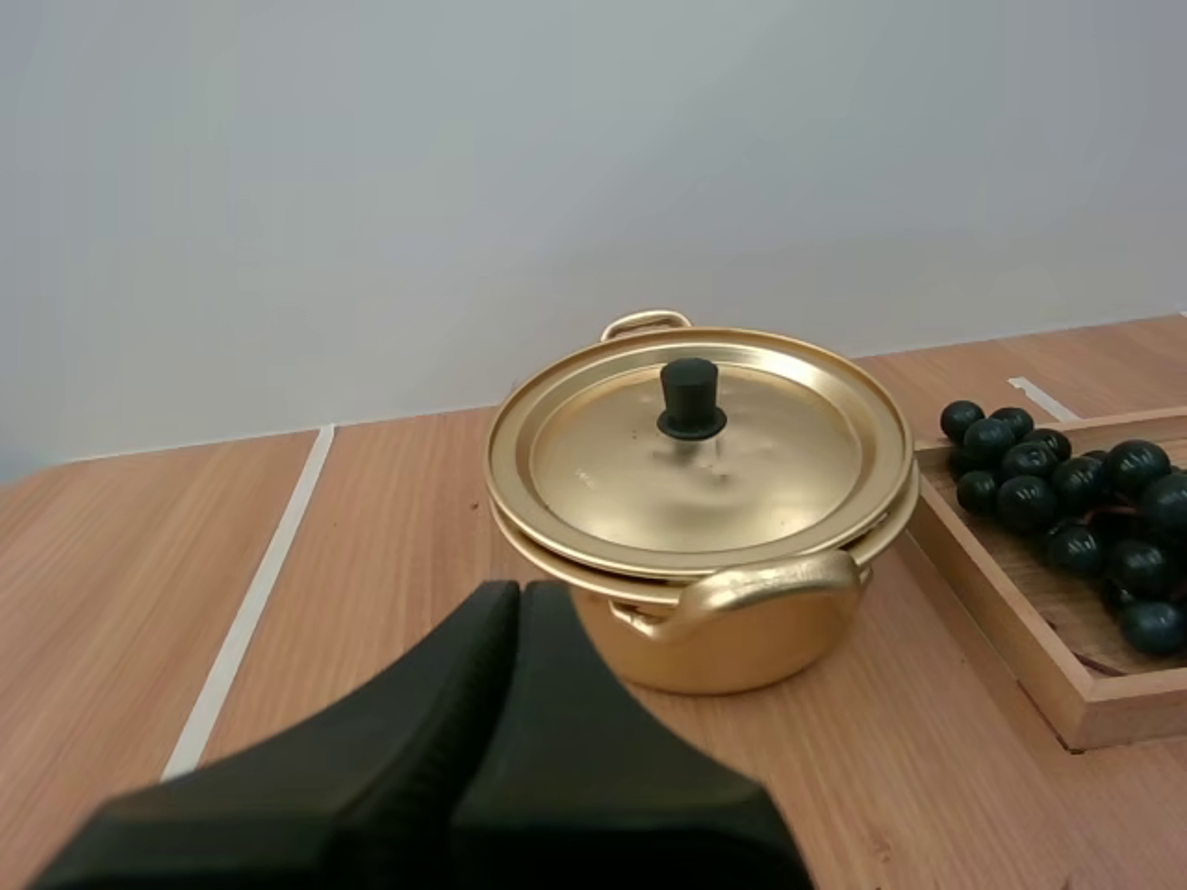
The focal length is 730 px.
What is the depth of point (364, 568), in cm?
35.7
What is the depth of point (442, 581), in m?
0.343
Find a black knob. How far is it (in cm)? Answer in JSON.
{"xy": [690, 418], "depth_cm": 27.6}
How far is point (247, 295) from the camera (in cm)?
43.9
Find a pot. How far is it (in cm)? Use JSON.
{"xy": [714, 529], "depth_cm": 24.3}
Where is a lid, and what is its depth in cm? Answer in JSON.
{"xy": [677, 453], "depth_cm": 27.6}
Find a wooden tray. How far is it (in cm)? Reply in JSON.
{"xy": [1045, 620], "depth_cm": 27.6}
